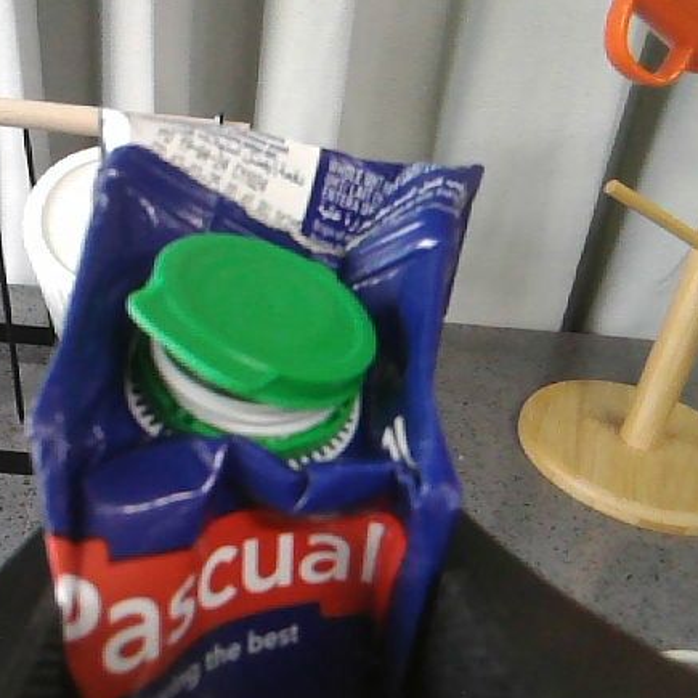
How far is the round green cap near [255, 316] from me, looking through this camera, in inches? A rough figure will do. It's 3 in away.
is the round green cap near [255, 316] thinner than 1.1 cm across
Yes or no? No.
